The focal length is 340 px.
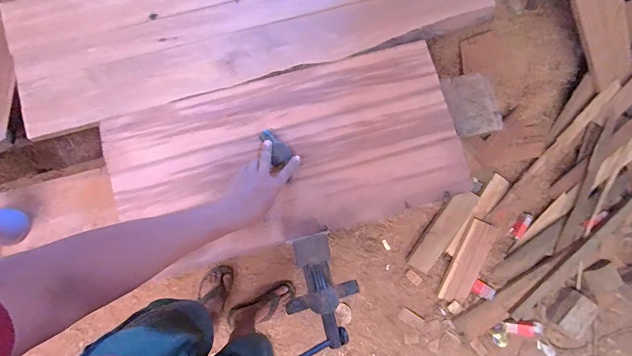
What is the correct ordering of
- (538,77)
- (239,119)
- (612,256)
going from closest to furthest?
(239,119)
(538,77)
(612,256)

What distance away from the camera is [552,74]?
1333 mm

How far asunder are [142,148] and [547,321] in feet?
5.701

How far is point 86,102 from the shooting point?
0.667 meters

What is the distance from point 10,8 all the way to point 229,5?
1.497 ft

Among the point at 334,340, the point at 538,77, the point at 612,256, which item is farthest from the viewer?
the point at 612,256

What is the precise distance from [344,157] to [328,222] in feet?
0.423

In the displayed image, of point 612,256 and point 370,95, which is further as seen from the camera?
point 612,256

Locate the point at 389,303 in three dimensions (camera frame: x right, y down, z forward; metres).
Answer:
(0.318, 0.541, 1.463)

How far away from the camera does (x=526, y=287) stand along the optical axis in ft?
4.830

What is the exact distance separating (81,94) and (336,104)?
0.505 metres

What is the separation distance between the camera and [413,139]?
2.191 ft

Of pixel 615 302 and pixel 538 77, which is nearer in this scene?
pixel 538 77

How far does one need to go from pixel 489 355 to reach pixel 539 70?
3.987ft

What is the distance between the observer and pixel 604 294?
5.084 ft

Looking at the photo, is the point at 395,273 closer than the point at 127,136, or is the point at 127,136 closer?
the point at 127,136

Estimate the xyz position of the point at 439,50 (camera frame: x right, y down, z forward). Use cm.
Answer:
(41.8, -43.0, 114.4)

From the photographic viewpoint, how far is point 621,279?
1.528 metres

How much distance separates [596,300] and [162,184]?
6.268 ft

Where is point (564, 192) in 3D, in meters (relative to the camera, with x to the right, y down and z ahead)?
(1.077, 0.063, 1.469)

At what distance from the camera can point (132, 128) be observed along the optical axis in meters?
0.653

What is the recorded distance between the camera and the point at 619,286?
1.538 metres

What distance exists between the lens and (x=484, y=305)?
4.759 ft
